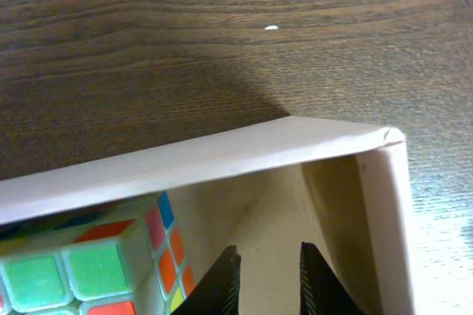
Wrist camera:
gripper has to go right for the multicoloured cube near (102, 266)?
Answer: No.
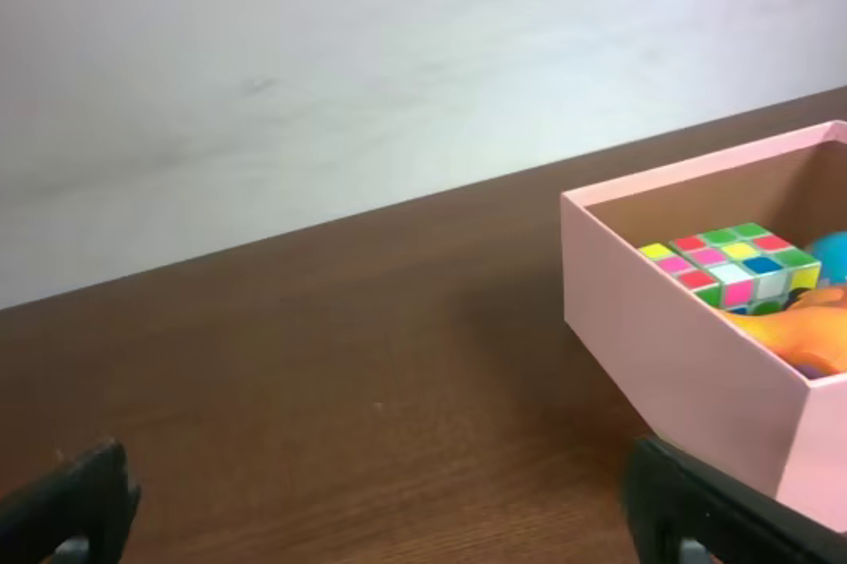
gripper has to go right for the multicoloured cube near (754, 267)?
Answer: Yes.
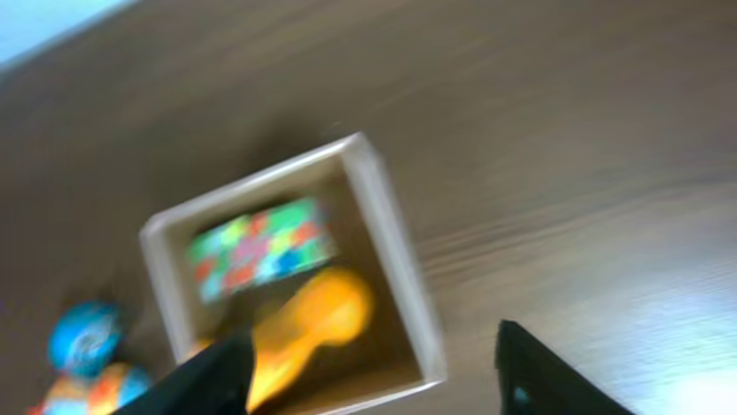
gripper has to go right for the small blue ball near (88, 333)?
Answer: No.
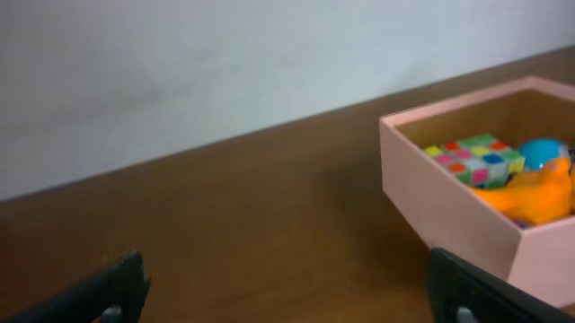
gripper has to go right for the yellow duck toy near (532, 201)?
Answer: Yes.
